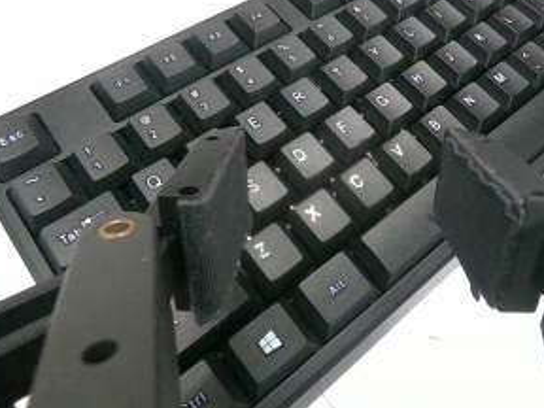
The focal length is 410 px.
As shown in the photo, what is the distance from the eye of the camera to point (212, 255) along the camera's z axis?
0.267 feet

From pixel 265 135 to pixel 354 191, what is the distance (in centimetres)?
3.5

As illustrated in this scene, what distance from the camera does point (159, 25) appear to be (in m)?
0.187

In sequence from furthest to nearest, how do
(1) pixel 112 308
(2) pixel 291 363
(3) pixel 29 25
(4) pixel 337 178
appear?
(3) pixel 29 25
(4) pixel 337 178
(2) pixel 291 363
(1) pixel 112 308

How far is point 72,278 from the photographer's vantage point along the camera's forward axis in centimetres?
6.6

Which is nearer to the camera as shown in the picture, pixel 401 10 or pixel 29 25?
pixel 401 10

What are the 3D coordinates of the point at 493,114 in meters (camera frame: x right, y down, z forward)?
(0.082, -0.033, 0.142)

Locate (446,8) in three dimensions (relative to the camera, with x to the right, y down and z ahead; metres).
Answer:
(0.073, -0.082, 0.163)

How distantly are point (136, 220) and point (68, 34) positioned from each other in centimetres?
14.3

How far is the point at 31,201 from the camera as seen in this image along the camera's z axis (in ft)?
0.415

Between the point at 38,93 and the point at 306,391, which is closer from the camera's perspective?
the point at 306,391

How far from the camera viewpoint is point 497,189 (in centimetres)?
7.5

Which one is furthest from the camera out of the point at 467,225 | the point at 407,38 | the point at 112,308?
the point at 407,38

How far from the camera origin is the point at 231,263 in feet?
0.306

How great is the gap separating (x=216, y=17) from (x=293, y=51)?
0.117 feet

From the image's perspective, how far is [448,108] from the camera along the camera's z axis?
146mm

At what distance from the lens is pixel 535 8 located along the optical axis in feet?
0.538

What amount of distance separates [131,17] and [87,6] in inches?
0.81

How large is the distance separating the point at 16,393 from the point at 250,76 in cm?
11.3

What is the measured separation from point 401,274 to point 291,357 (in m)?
0.041

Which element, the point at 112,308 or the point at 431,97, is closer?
the point at 112,308

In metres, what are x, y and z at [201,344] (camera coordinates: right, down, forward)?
(-0.018, 0.037, 0.112)

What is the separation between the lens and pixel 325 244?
0.399 ft
